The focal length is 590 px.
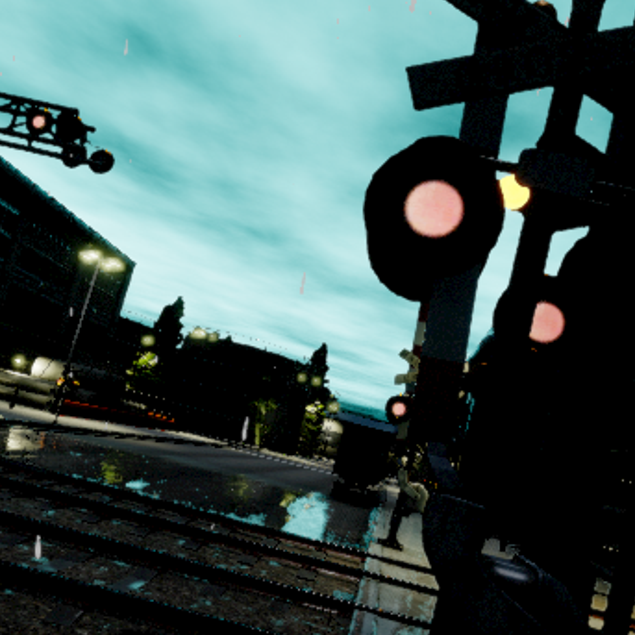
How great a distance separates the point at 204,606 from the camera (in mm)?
6890

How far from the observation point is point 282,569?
32.1 ft

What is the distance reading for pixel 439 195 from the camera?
10.6ft

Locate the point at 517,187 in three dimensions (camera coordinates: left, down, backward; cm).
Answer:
(-117, -72, -346)

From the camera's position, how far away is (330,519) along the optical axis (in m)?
19.4

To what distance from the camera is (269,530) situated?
12209mm

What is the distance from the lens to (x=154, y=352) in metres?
80.1

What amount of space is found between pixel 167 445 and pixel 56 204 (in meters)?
19.8

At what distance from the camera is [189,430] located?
74.8m

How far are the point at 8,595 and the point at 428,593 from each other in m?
6.62

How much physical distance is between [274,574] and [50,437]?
18.0 m

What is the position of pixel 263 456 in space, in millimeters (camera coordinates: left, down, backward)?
(5002, 13930, -57126)

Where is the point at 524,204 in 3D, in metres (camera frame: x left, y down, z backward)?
(-1.28, -0.66, -3.61)

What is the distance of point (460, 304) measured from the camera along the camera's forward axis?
333 cm

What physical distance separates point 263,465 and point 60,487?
29.5 m

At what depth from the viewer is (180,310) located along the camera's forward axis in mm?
81494
